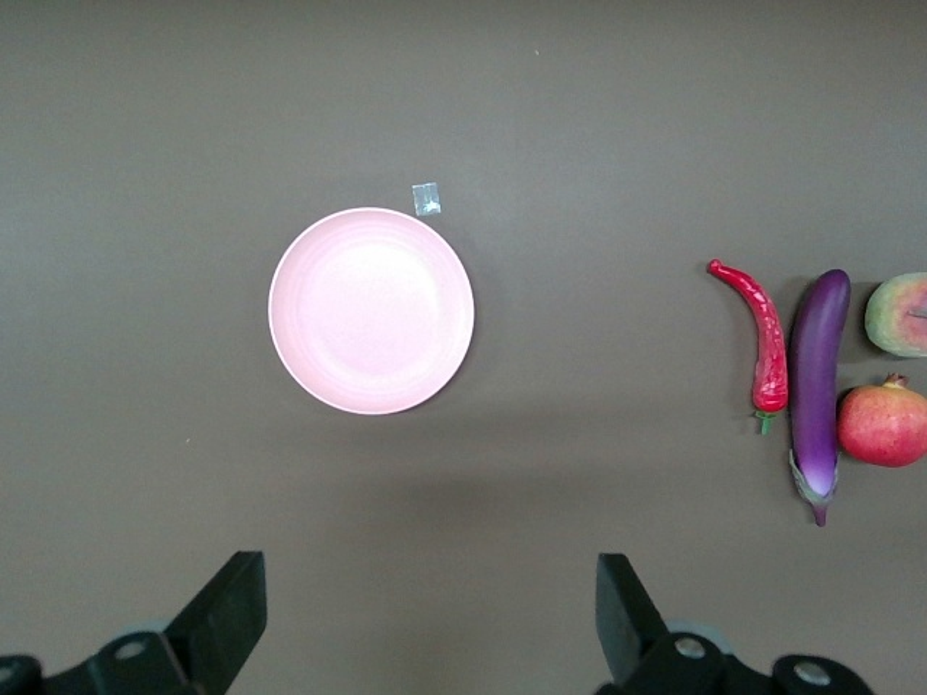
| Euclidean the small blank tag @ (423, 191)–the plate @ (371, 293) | 11.1 centimetres |
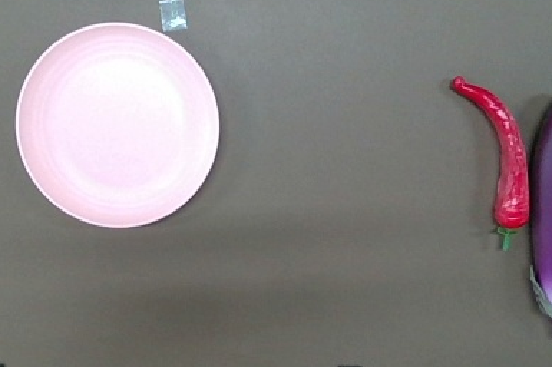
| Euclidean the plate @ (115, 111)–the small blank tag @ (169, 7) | 11.5 centimetres |
